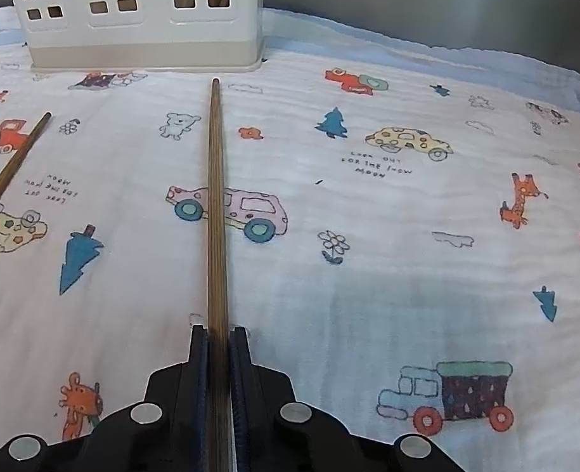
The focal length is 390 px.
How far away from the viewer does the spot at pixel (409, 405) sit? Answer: approximately 12.2 centimetres
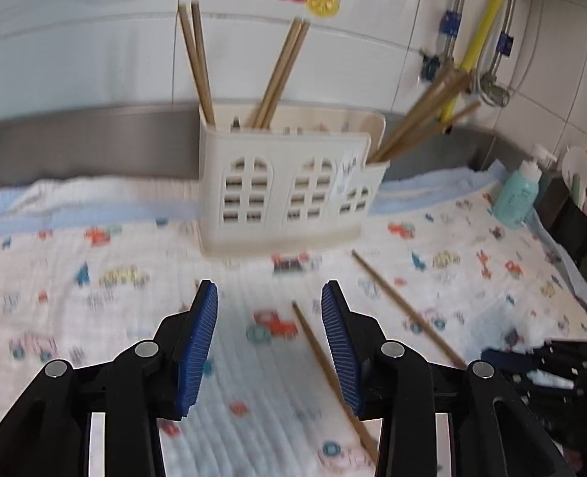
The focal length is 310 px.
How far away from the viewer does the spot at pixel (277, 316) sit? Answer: approximately 27.9 centimetres
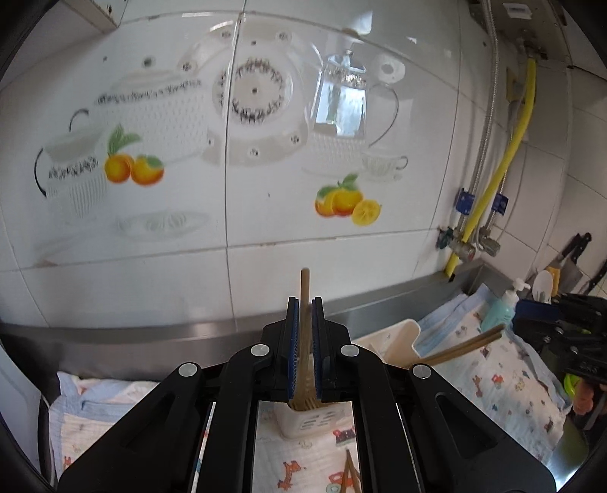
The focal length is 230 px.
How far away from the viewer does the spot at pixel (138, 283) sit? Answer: approximately 21.9 centimetres
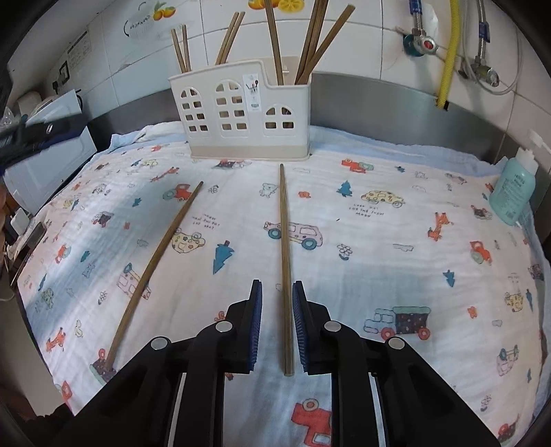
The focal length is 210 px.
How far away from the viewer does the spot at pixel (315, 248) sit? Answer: approximately 18.0 centimetres
